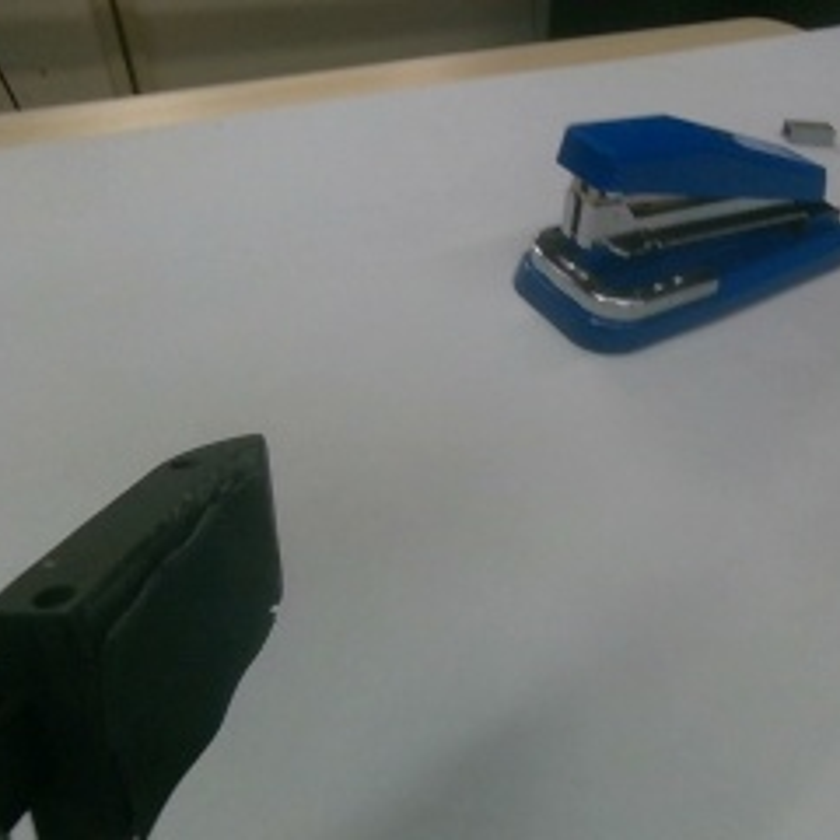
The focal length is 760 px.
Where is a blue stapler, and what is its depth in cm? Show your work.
Pixel: (701, 222)
Edges: (516, 276), (796, 156)
Size in the image = √((796 - 516)² + (276 - 156)²) = 305 px
Actual size ≈ 10.6 cm
Distance = focal length × actual size / size in the image = 760 × 10.6 / 305 = 26.4 cm
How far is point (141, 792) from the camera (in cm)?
6.4
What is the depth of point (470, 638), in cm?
16.0
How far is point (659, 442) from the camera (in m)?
0.211
